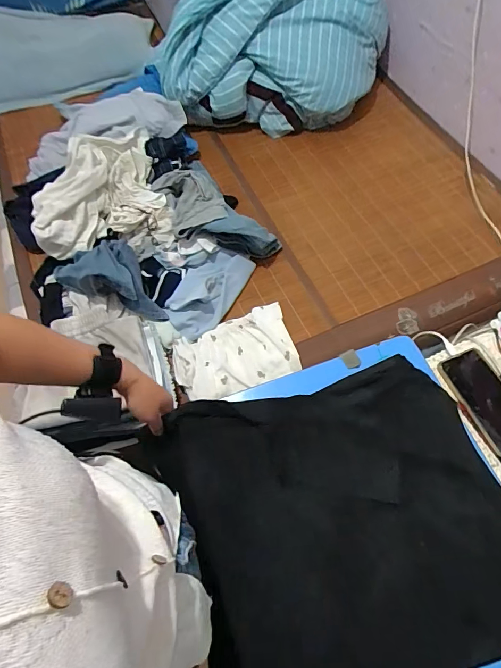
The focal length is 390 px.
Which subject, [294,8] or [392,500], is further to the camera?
[294,8]

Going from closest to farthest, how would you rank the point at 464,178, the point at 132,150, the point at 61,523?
the point at 61,523, the point at 132,150, the point at 464,178

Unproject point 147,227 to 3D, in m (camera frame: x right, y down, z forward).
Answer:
(-0.281, -0.289, 1.057)

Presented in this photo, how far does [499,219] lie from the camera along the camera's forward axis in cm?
129.6

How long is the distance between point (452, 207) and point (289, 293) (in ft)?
1.943

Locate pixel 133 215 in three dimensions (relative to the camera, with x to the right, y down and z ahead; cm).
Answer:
(-31.3, -31.6, 103.8)

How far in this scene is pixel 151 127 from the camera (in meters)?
1.205

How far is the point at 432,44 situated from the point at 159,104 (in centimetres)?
94.7

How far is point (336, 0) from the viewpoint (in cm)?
115.7

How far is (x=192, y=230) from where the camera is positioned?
1.044 meters

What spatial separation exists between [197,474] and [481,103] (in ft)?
4.345

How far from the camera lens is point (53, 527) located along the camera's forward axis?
211mm

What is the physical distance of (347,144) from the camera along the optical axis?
133.7 cm

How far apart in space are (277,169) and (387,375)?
996mm

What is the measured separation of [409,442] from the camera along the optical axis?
555 millimetres

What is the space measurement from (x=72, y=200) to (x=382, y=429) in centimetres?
90.9

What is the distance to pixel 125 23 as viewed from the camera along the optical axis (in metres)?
1.467

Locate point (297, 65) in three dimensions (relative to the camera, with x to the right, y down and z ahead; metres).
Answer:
(0.143, -0.825, 1.193)

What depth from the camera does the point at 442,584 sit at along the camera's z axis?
483 mm

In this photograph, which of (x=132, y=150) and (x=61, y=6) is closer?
(x=132, y=150)

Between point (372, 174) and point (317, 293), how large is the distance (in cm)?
51.7

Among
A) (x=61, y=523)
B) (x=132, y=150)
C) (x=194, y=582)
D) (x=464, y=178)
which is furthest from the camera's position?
(x=464, y=178)

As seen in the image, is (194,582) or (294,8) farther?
(294,8)
